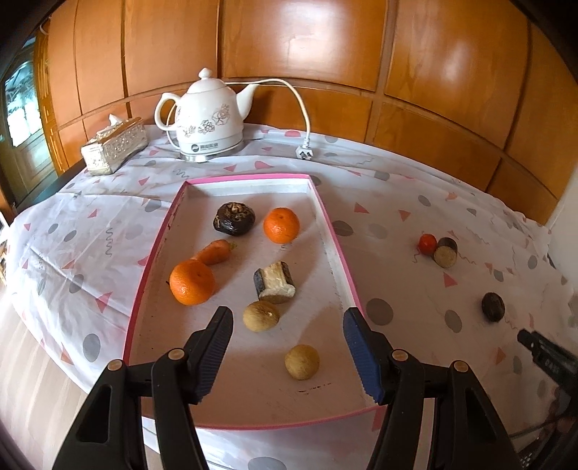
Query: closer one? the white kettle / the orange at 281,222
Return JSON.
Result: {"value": "orange"}
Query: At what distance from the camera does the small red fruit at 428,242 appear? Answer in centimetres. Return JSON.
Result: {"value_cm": 25.7}
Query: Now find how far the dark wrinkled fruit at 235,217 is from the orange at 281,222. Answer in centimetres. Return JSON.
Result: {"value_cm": 5.6}
